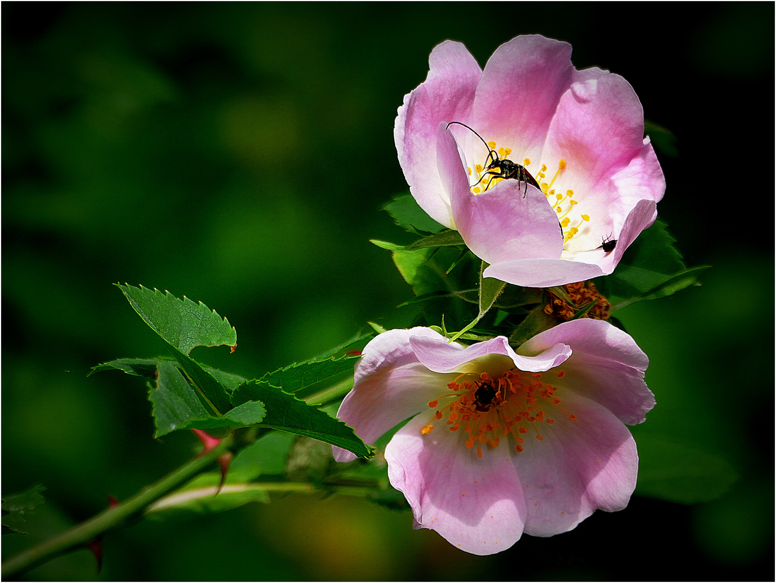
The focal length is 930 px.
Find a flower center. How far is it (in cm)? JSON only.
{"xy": [498, 408], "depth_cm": 14.4}
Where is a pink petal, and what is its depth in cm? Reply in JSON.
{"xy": [426, 119], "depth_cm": 13.6}
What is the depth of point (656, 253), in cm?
14.7
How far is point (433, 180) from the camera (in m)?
0.136
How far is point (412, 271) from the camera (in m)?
0.143
